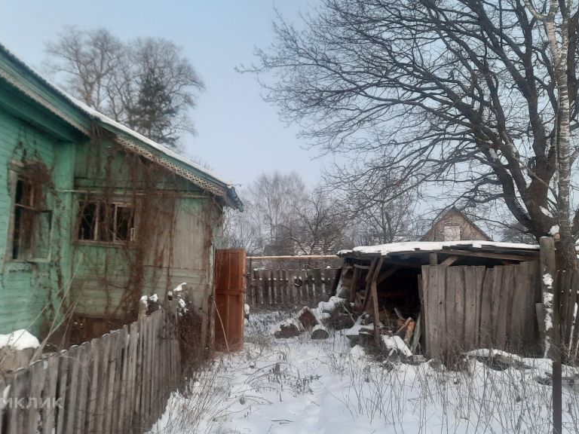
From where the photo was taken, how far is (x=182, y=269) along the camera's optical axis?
7404mm

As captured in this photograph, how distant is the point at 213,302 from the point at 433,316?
12.7 ft

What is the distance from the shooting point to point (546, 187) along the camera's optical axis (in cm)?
949

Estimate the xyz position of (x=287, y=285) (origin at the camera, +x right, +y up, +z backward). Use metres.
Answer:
(-0.06, -2.40, -14.30)

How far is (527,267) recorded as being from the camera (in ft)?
22.0

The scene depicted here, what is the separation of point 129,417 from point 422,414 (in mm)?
2814

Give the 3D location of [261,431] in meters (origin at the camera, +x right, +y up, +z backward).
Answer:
(-0.28, -2.11, -4.06)

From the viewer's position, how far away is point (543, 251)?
4749mm

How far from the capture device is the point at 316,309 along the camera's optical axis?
35.9 ft

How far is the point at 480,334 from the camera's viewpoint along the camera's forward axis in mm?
6661

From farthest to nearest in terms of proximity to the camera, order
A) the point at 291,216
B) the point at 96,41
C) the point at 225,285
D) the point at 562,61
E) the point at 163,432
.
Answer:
the point at 291,216 > the point at 96,41 > the point at 225,285 > the point at 562,61 > the point at 163,432

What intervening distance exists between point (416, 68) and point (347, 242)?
80.1ft

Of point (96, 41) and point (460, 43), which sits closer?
point (460, 43)

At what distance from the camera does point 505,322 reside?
22.0 ft

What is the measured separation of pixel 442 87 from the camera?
415 inches

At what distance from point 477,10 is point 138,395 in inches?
438

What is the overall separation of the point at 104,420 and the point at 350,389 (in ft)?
10.0

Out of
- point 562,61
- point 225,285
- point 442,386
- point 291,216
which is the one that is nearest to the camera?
point 442,386

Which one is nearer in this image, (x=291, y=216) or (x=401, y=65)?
(x=401, y=65)

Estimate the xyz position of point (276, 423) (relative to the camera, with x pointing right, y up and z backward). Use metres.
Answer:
(-0.14, -2.16, -4.30)

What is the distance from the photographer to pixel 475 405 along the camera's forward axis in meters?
4.24

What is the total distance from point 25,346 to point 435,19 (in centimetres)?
1083

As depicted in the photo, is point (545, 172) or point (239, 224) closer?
point (545, 172)
